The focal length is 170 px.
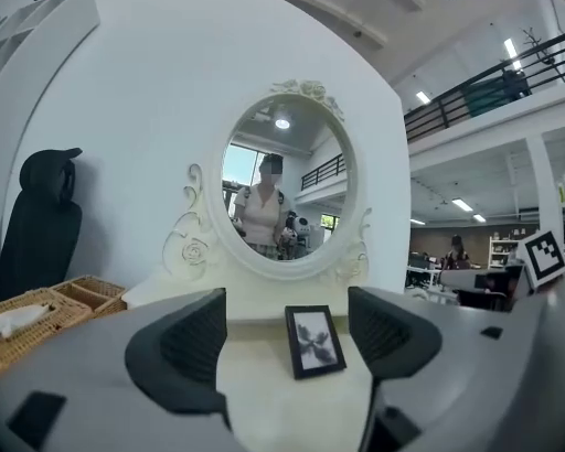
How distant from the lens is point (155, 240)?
15.24 inches

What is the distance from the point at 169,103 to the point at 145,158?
0.193 meters

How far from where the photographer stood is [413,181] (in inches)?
107.36

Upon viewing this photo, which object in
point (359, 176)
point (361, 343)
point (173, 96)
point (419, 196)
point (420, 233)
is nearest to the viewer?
point (361, 343)

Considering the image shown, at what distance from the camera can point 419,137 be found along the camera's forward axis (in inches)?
84.27

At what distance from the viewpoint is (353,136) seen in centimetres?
56.2

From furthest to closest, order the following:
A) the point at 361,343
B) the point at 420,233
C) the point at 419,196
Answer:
the point at 420,233
the point at 419,196
the point at 361,343

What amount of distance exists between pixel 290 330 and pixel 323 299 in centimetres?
22.5

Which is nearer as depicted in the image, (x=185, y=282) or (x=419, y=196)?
(x=185, y=282)

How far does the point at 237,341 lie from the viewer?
361 millimetres

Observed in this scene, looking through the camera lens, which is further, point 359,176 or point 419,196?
point 419,196

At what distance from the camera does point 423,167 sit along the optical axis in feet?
6.761

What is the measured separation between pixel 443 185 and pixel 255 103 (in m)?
4.153

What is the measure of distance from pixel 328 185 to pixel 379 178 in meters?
0.252

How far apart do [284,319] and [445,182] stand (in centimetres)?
406.2

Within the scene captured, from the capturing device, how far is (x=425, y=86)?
275.7cm

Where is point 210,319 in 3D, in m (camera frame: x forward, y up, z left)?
(0.075, -0.047, 0.036)

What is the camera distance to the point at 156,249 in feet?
1.267

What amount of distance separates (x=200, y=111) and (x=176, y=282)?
1.634ft

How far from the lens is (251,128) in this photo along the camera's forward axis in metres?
0.488

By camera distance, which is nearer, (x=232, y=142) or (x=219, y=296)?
(x=219, y=296)

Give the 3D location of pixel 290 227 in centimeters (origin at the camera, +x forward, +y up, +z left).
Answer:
(53.7, -0.6, -2.6)

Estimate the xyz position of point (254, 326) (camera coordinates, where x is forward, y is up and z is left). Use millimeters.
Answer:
(397, -258, 72)
